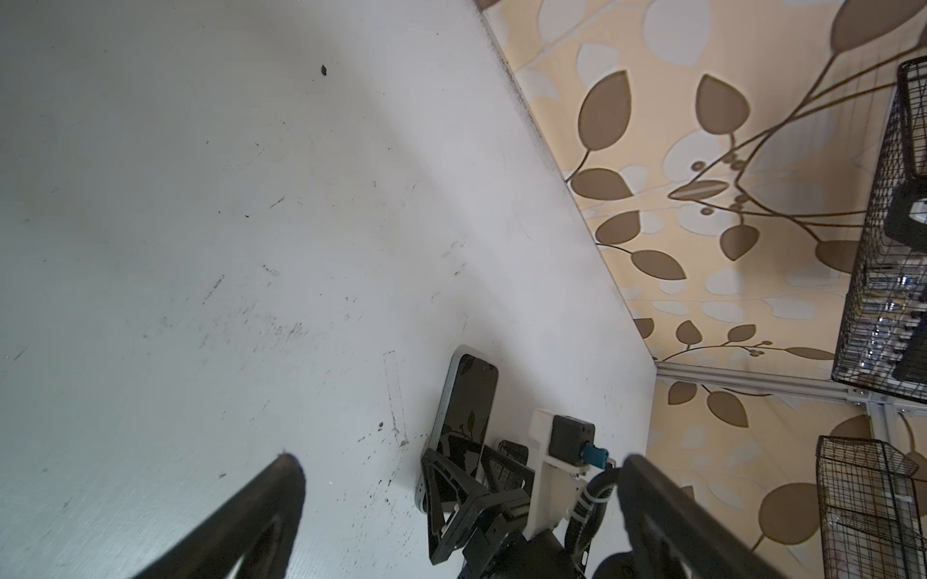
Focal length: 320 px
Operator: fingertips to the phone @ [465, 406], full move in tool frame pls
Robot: Right by 0.6 centimeters, down by 17.2 centimeters and forward by 19.6 centimeters
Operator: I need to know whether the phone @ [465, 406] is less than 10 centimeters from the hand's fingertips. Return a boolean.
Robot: False
